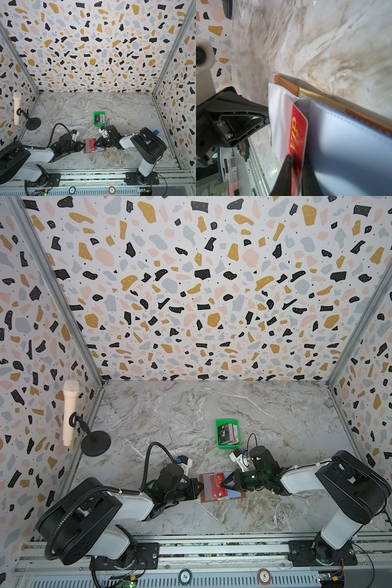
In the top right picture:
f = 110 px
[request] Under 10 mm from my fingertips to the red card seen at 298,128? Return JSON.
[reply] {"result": false}
